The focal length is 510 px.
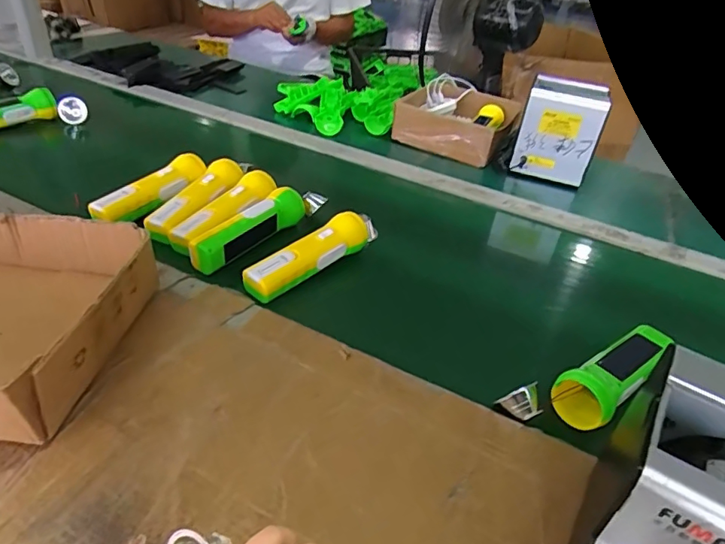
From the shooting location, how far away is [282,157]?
1.433 metres

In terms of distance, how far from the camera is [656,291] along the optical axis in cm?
97.9

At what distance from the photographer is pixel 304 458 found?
403 mm

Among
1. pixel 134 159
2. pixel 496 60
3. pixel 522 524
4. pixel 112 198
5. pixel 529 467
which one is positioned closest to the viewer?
pixel 522 524

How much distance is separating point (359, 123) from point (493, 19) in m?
0.451

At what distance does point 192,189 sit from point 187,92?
0.513 meters

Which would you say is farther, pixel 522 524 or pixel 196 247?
pixel 196 247

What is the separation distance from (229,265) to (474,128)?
0.543 metres

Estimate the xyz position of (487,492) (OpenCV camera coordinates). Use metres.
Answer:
(0.097, 0.171, 0.393)

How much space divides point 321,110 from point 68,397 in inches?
28.42

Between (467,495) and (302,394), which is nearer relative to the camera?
(467,495)

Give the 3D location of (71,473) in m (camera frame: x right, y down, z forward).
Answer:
(-0.216, 0.150, 0.376)

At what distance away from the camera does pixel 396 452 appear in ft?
1.365

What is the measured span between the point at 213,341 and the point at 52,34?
1.232 meters

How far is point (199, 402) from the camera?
433mm

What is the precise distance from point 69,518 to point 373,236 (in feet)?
1.481

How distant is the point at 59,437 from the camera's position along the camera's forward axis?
39.7 cm

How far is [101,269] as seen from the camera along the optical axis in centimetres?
54.5

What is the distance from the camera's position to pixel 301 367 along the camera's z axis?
478 mm

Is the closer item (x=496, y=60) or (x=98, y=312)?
(x=98, y=312)

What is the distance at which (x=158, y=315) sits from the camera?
0.520 meters

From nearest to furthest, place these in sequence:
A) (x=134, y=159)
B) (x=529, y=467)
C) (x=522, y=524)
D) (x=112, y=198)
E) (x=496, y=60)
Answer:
1. (x=522, y=524)
2. (x=529, y=467)
3. (x=112, y=198)
4. (x=134, y=159)
5. (x=496, y=60)

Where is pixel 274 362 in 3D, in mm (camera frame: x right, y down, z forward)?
(-83, 86, 479)
